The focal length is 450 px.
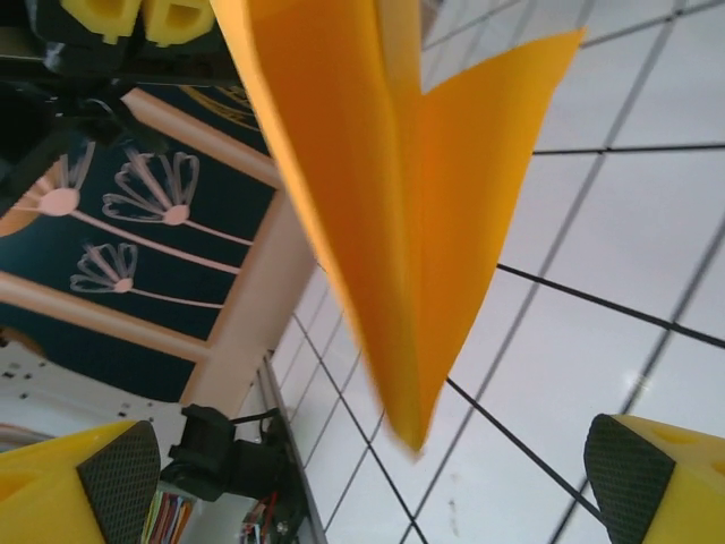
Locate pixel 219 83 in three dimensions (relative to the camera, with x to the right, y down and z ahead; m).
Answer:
(-0.059, -0.080, 0.185)

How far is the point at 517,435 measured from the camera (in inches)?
11.01

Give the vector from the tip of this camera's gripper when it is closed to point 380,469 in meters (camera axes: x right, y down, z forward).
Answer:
(0.014, 0.135, 0.299)

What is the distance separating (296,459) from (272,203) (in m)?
0.43

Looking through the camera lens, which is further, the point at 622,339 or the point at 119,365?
the point at 119,365

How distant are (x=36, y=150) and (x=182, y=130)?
20.36 inches

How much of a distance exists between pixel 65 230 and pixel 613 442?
32.03 inches

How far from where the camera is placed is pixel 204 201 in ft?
2.48

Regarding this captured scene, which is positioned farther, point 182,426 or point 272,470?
point 272,470

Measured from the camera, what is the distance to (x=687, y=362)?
0.21m

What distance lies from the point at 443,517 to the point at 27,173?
0.33 meters

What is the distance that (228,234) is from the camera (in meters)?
0.78

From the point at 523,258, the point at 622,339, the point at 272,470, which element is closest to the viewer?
the point at 622,339

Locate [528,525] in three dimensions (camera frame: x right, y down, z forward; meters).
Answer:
(0.094, 0.140, 0.249)

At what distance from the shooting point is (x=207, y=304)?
2.612ft

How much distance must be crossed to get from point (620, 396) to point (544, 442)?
0.05 meters

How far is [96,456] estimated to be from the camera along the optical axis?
7.5cm

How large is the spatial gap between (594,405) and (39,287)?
0.80m

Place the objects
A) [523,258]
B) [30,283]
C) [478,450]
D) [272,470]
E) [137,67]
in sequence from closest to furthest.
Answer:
[137,67], [478,450], [523,258], [272,470], [30,283]

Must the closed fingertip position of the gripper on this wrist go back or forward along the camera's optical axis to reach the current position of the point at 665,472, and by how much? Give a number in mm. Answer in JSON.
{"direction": "back", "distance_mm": 24}

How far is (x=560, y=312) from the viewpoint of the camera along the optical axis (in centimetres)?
28.8

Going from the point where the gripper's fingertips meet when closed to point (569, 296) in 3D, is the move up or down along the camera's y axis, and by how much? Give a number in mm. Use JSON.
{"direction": "up", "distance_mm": 22}

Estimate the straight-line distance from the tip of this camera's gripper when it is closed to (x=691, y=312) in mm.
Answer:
205

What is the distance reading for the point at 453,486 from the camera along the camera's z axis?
309mm

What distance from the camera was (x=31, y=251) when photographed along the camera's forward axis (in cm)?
69.4

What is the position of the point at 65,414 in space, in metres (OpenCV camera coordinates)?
(-0.279, 0.129, 0.417)

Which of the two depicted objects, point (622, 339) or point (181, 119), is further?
point (181, 119)
